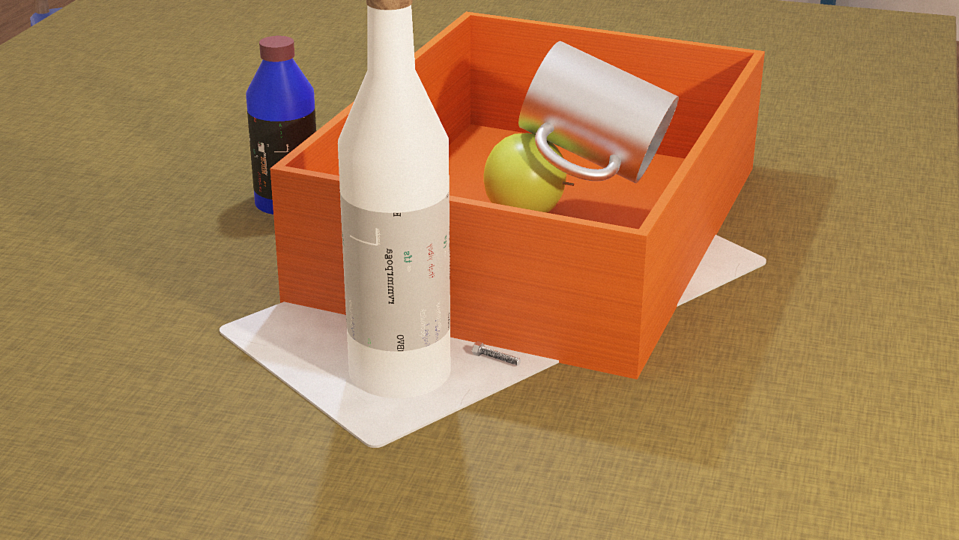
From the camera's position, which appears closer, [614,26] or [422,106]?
[422,106]

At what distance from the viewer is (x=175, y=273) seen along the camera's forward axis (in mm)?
1201

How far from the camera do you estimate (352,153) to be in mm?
954

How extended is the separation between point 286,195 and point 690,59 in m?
0.449

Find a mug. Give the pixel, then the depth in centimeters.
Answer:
[595,115], 120.6 centimeters

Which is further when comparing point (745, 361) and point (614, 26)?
point (614, 26)

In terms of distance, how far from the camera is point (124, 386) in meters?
1.051

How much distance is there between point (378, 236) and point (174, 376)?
0.685ft

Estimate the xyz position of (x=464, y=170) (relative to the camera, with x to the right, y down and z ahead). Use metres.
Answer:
(-0.015, -0.096, 1.374)

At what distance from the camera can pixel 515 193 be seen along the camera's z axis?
4.067 ft

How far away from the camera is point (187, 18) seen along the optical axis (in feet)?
5.804

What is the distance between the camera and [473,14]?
1.418 metres

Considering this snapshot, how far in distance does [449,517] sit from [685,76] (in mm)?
599

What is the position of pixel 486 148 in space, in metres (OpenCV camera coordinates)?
(0.007, -0.120, 1.419)

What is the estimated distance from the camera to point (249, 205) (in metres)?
1.313

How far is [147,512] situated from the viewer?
3.029 feet

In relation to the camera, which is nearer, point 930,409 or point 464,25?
point 930,409

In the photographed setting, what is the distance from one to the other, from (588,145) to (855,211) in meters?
0.270
